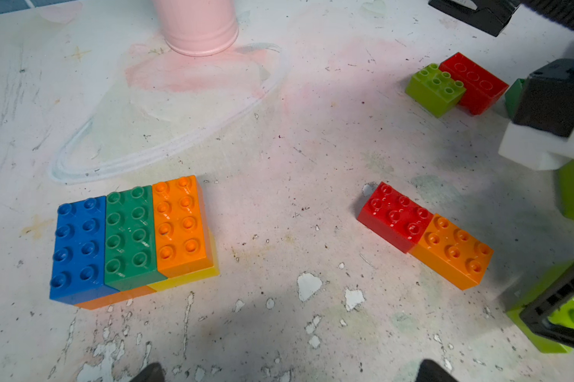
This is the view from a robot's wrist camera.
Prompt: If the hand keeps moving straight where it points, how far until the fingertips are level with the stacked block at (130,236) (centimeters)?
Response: That'd be 8.7 centimeters.

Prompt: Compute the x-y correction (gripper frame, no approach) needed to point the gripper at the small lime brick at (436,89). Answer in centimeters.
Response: The alignment correction needed for the small lime brick at (436,89) in the end effector's frame is 14.8 centimeters to the right and 8.0 centimeters up.

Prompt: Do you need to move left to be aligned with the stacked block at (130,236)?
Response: yes

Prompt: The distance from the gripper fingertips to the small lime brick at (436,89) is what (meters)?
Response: About 0.281 meters from the small lime brick at (436,89).

